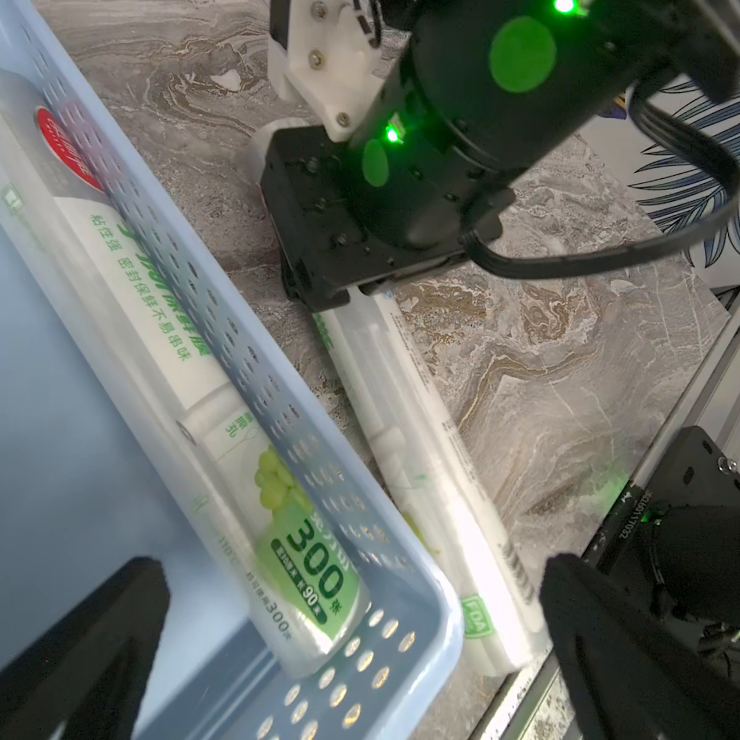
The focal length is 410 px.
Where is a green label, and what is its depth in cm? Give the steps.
Location: (300, 553)
Edge pixels: (273, 516), (346, 618)
Span in pixels = √((346 - 273)² + (618 - 516)²) = 125 px
Physical span ≈ 5.2 cm
Distance = focal length · physical span / span in pixels = 410 · 5.2 / 125 = 17.1 cm
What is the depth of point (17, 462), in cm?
19.1
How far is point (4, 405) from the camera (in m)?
0.196
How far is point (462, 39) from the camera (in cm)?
12.2
